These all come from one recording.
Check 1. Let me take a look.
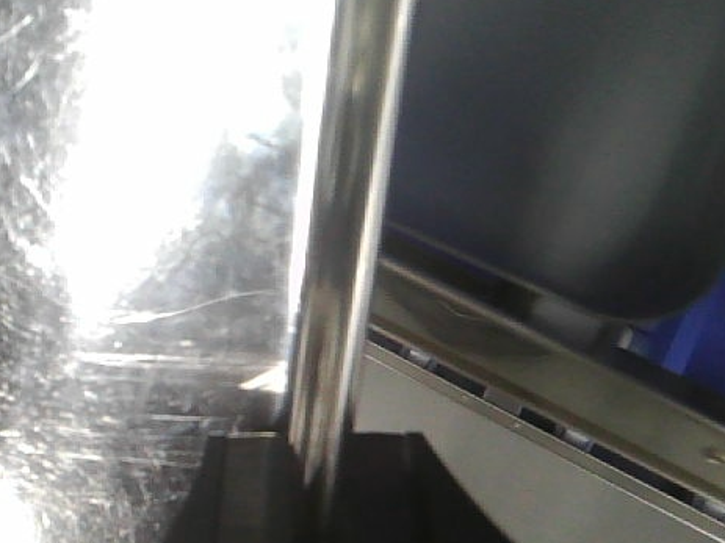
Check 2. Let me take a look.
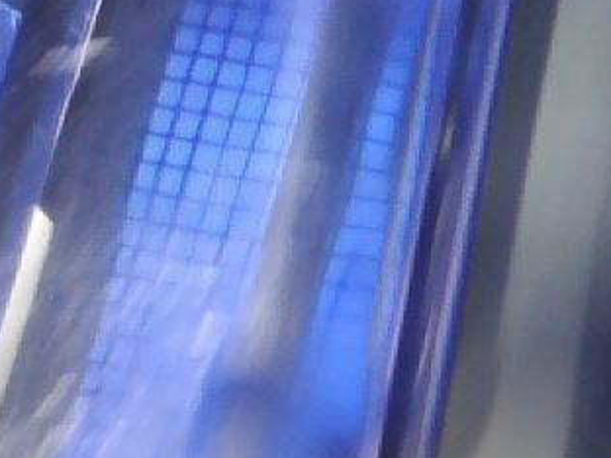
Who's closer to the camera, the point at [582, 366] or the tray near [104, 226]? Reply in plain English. Comparing the point at [582, 366] and the tray near [104, 226], the smaller distance from the camera belongs to the point at [582, 366].
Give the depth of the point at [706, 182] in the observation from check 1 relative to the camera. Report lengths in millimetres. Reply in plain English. The distance from the camera to the point at [706, 182] in the observation from check 1 comes out to 228 millimetres.
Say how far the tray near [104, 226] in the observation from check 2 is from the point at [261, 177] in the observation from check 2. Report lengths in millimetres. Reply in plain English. A straight line from the tray near [104, 226] in the observation from check 2 to the point at [261, 177] in the observation from check 2 would be 41 millimetres long.
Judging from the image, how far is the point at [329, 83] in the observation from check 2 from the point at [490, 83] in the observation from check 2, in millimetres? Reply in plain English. The segment joining the point at [329, 83] in the observation from check 2 and the point at [490, 83] in the observation from check 2 has a length of 45 millimetres.
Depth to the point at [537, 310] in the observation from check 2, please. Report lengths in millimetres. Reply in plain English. The z-distance from the camera to the point at [537, 310] in the observation from check 2 is 214 millimetres.
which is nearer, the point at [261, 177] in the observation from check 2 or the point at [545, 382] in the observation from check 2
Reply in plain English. Between the point at [261, 177] in the observation from check 2 and the point at [545, 382] in the observation from check 2, the one more in the foreground is the point at [545, 382] in the observation from check 2.
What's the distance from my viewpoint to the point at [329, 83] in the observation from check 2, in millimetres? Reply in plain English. From the lens, the point at [329, 83] in the observation from check 2 is about 251 millimetres away.
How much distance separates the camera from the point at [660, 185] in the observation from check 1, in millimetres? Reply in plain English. Relative to the camera, the point at [660, 185] in the observation from check 1 sits at a depth of 231 millimetres.
